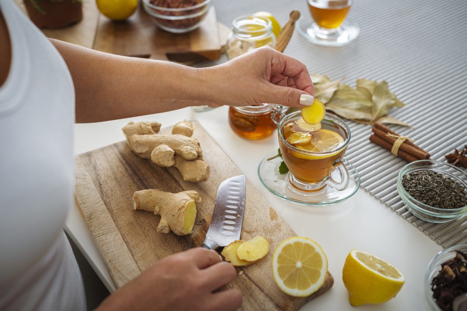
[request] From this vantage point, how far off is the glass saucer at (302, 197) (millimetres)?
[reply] 698
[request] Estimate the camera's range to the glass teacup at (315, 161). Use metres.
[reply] 0.647
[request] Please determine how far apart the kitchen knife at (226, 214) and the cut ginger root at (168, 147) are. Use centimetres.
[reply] 13.2
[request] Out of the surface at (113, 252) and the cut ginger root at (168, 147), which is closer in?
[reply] surface at (113, 252)
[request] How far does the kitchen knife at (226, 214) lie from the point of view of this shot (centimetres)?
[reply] 65.9
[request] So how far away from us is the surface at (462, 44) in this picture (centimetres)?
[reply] 99.0
